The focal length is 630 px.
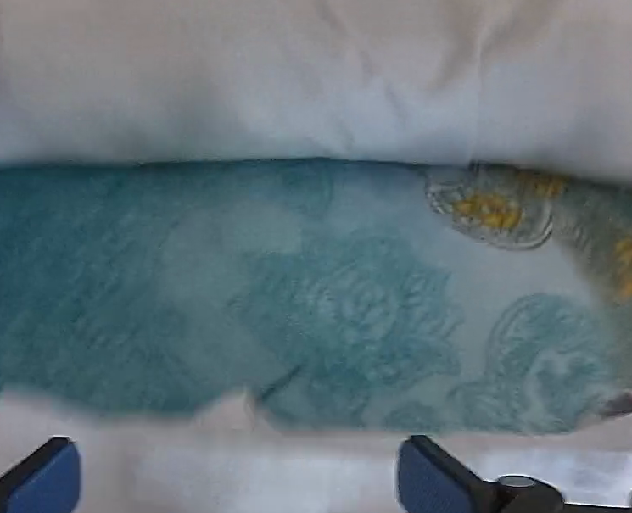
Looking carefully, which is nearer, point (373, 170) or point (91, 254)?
point (91, 254)

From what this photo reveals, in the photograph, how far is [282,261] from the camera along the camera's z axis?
0.25 m

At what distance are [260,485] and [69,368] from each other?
7.6 cm

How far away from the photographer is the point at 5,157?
235mm

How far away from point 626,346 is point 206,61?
0.23 meters

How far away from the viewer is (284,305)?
23.7 cm

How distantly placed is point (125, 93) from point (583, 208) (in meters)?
0.23

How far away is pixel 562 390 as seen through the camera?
247mm

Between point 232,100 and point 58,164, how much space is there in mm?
77

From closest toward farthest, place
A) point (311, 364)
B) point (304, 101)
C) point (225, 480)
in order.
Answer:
point (225, 480), point (311, 364), point (304, 101)

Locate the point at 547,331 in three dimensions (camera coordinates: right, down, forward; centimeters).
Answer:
(10.1, 3.1, 26.3)

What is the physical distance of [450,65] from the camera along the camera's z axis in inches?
11.16

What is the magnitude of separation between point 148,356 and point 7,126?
111 mm

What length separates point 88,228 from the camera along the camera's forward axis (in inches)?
9.23

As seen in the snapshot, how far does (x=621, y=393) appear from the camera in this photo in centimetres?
25.4

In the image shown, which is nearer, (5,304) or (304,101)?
(5,304)

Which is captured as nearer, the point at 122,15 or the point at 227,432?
the point at 227,432

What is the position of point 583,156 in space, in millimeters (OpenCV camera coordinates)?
(148, -57, 328)

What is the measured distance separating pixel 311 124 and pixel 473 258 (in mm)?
91

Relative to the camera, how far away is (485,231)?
28.5 cm

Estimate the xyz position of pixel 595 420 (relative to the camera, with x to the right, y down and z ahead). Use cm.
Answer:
(11.9, 6.6, 24.3)

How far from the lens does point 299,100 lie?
0.27m

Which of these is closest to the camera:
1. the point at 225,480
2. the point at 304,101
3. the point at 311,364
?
the point at 225,480
